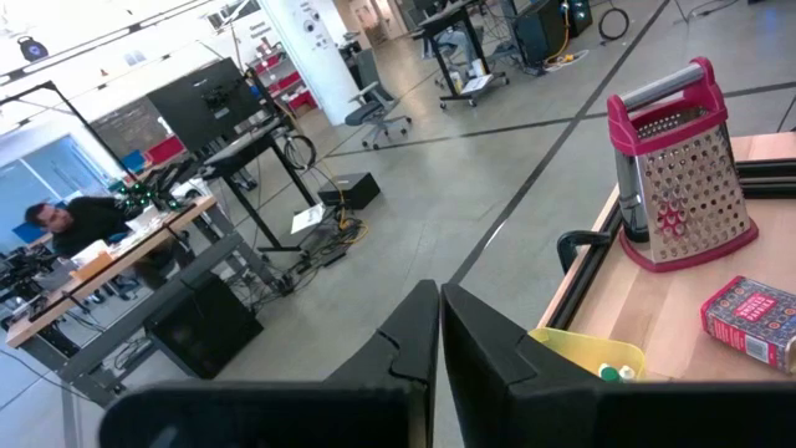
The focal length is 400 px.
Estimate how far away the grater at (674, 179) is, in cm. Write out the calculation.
Real size ≈ 24.2 cm
Edge pixels: (650, 85), (696, 264)
Apparent size = √((696 − 650)² + (264 − 85)²) = 185 px
Distance = focal length × real size / apparent size = 400 × 24.2 / 185 = 52.3 cm
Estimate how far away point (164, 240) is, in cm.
254.5
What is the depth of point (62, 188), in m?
4.402
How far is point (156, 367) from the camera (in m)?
2.727
